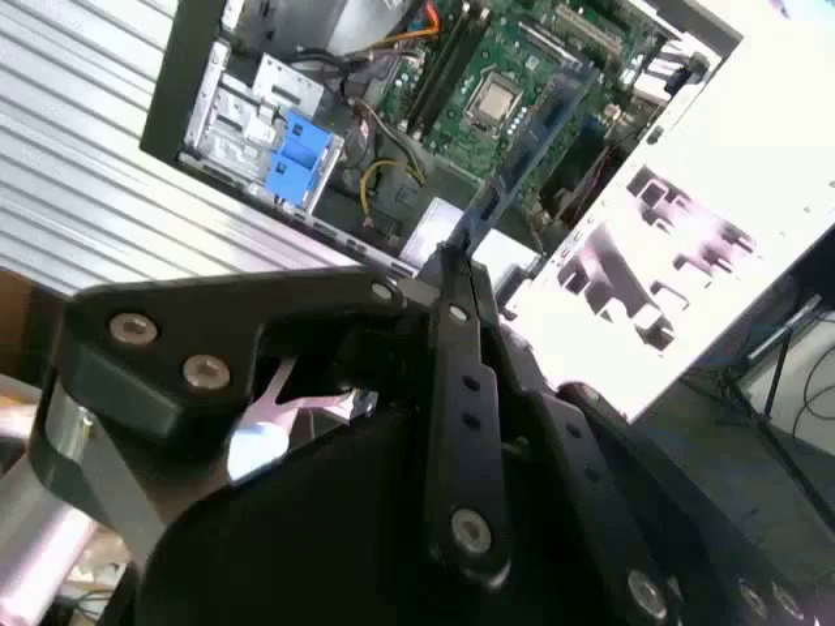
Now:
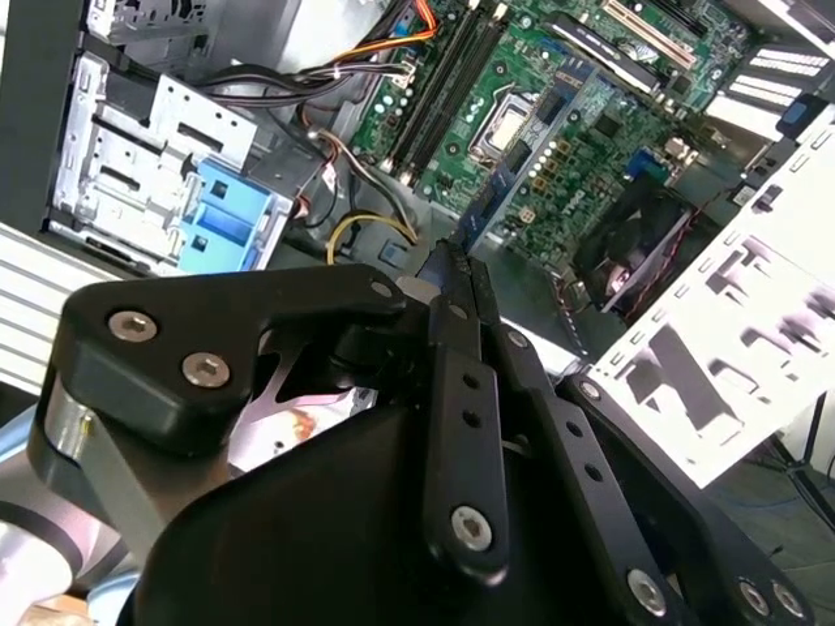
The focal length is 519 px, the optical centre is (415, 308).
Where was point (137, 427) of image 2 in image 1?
on the gripper
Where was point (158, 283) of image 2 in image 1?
on the gripper
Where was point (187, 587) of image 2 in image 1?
on the gripper
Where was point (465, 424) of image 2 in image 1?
on the gripper
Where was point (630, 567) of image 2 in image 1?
on the gripper
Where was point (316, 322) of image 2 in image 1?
on the gripper
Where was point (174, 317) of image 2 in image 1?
on the gripper
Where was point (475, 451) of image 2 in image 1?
on the gripper
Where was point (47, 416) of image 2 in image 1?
on the gripper
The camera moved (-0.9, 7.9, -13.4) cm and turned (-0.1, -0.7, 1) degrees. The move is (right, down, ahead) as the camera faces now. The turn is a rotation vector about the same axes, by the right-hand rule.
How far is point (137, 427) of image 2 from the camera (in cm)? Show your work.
In image 1: it moves with the camera, so can't triangulate
Depth by eye ≈ 7.2 cm
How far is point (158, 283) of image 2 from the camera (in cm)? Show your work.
In image 1: it moves with the camera, so can't triangulate
Depth by eye ≈ 8.6 cm
